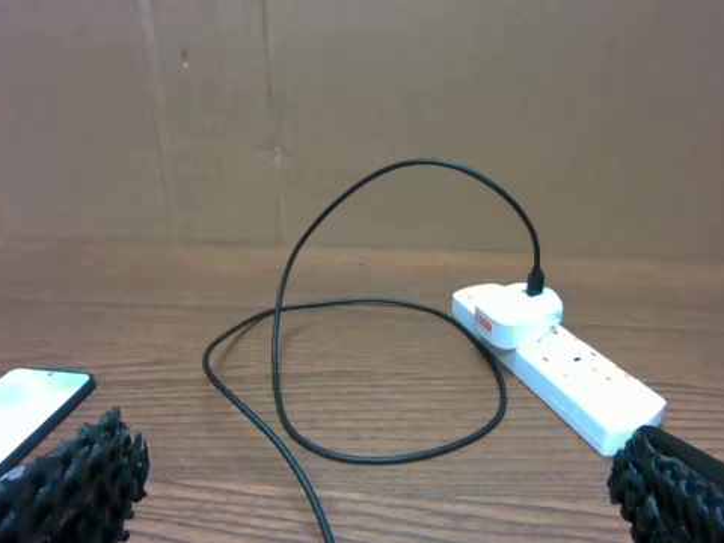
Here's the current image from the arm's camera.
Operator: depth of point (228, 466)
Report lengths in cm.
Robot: It's about 32.8cm away.
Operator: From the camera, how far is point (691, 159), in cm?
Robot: I'd estimate 54.0cm.
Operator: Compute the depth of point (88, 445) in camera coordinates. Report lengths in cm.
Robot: 8.2cm from the camera.
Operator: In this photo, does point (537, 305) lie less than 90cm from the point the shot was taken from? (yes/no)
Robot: Yes.
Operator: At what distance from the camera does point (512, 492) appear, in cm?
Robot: 29.9cm from the camera.
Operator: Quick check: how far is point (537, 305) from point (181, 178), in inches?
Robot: It comes to 18.4in.
